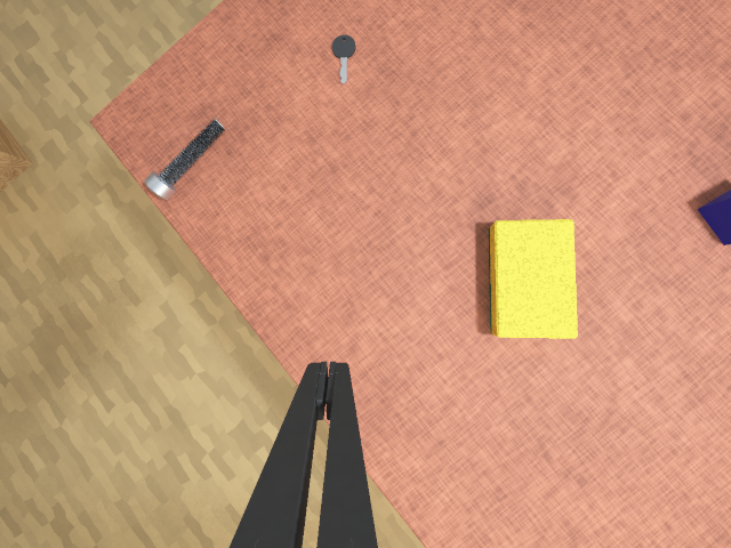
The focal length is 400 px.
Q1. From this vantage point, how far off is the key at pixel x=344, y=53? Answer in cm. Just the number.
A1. 45.1

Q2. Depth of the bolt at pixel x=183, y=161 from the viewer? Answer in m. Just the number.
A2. 0.444

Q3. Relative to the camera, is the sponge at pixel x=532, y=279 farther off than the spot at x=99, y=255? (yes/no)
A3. no

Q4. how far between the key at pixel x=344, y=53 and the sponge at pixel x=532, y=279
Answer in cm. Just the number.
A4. 32.4

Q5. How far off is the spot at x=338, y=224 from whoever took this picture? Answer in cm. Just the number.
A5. 44.0

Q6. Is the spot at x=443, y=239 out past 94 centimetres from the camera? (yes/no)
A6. no

